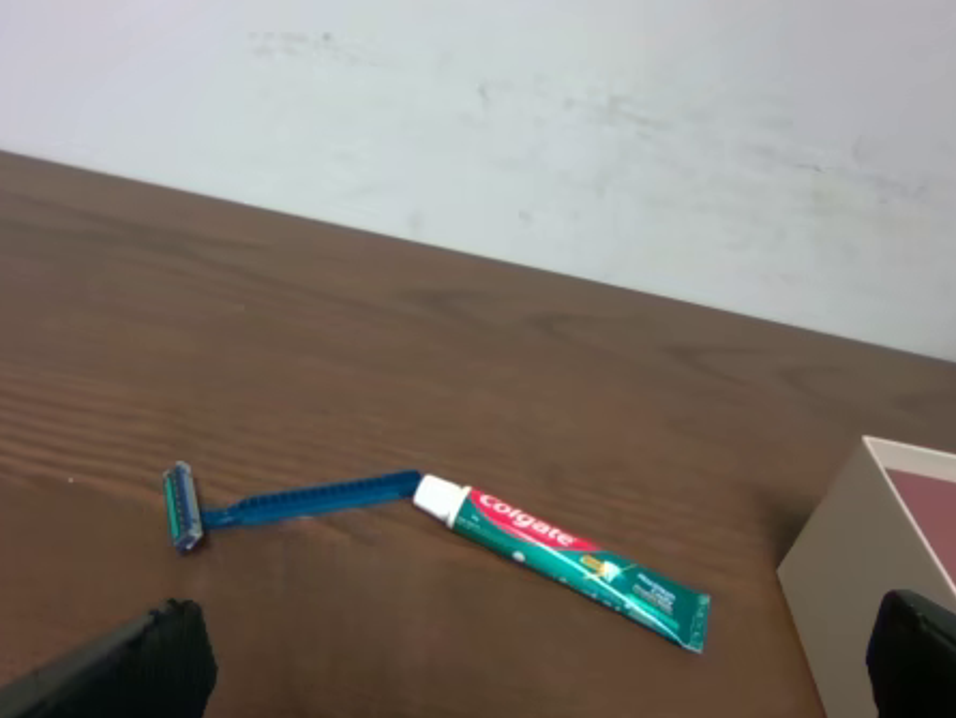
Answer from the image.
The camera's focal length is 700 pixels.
quick check: the tube left or right of the tool tip

Right

Would the tube remain out ahead of the end effector after it moves 10 inches forward? Return a boolean.

False

